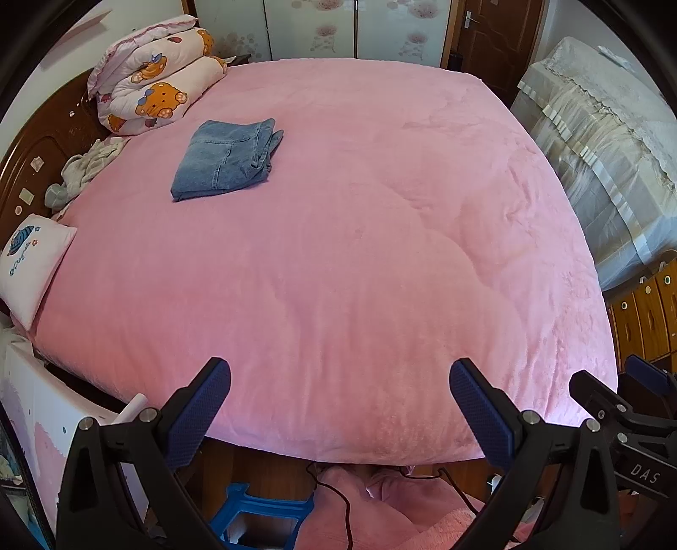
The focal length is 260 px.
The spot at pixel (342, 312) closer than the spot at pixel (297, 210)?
yes

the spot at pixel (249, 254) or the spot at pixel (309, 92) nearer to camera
the spot at pixel (249, 254)

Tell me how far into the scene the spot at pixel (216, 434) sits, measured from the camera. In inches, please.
13.6 inches

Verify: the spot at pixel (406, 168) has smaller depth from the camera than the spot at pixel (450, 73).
yes

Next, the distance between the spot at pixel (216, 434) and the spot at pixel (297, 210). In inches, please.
17.0 inches

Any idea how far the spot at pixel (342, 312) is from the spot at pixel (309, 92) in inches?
34.3 inches

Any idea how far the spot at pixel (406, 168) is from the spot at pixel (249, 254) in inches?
15.6 inches

